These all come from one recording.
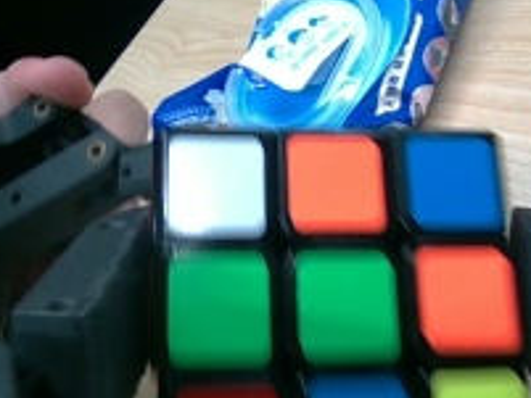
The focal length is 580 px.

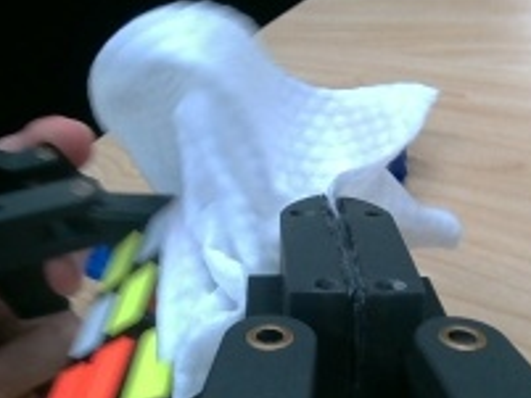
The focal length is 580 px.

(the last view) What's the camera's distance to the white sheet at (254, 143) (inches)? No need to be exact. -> 6
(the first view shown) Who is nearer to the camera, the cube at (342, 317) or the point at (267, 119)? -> cube at (342, 317)
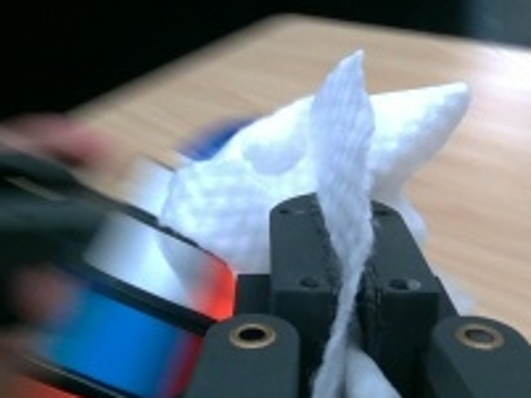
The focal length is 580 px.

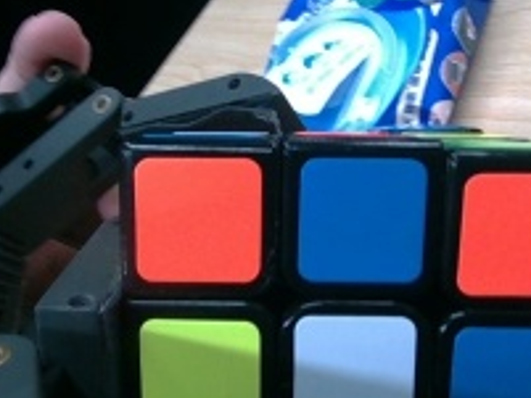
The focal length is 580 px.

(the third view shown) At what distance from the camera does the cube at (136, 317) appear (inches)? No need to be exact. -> 5
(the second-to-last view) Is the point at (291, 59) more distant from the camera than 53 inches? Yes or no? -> no
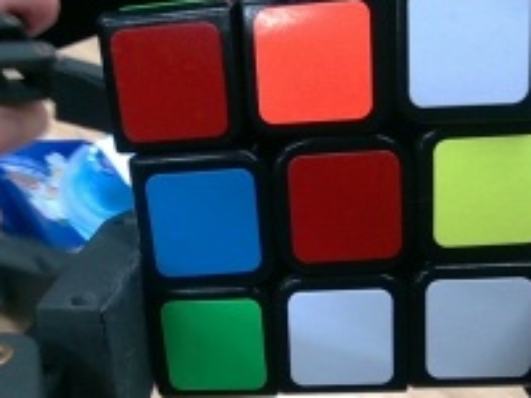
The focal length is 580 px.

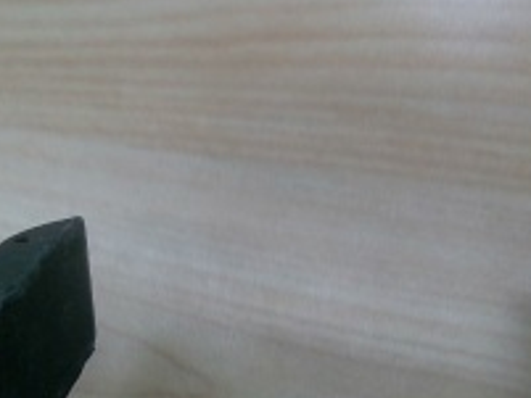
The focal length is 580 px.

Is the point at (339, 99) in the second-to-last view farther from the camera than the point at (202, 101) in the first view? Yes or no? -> no
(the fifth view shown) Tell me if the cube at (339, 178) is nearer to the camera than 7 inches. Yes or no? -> yes
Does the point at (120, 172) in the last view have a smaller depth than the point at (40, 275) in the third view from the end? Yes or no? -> yes
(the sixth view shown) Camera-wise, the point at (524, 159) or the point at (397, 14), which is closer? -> point at (524, 159)
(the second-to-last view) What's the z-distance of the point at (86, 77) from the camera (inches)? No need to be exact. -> 8
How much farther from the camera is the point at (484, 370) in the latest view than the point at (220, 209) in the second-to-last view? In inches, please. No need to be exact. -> 1
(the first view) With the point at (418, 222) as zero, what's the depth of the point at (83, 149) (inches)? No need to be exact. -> 2
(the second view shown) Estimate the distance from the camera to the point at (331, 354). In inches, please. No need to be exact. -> 3
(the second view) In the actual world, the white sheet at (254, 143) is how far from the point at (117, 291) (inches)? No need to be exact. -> 2
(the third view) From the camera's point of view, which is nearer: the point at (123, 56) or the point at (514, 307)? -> point at (514, 307)
